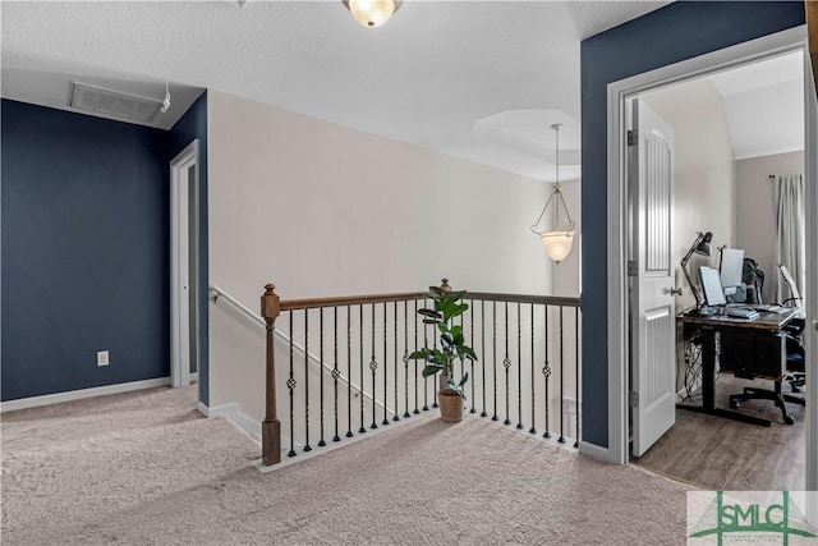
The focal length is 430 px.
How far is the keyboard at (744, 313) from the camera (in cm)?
336.8
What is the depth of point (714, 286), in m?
3.656
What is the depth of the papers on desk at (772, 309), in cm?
385.7
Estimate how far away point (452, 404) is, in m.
3.014
